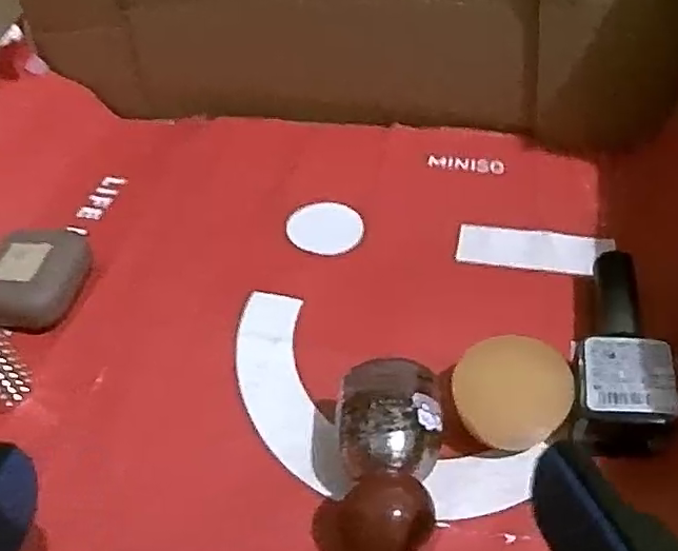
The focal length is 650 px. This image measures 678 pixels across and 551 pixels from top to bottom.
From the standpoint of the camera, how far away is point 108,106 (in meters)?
0.35

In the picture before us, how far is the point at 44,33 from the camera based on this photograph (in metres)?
0.33

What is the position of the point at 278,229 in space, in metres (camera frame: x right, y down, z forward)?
(-0.026, -0.020, 0.272)

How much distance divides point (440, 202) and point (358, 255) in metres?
0.05

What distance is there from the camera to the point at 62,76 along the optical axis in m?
0.34

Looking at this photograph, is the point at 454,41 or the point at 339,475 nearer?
the point at 339,475

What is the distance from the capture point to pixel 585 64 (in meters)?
0.26

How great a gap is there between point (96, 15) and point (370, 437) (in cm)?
27.1

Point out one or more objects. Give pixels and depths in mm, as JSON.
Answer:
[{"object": "glitter bottle", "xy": [385, 421], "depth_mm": 173}, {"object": "orange disc", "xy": [512, 390], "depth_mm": 184}, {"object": "dark labelled bottle", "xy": [622, 358], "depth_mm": 185}, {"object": "dark red round cap", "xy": [375, 522], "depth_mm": 156}]

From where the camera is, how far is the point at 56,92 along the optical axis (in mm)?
337

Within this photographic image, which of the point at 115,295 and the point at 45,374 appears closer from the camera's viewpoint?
the point at 45,374

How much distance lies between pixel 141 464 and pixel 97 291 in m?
0.09

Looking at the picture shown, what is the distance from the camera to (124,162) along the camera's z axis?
327mm

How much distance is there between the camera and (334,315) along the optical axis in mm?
236

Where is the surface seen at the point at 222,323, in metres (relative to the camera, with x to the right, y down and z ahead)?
(-0.043, 0.018, 0.237)

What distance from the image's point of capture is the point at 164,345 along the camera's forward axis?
0.23m

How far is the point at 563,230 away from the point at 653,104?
3.08 inches

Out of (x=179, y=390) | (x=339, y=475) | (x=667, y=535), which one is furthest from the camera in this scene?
(x=179, y=390)
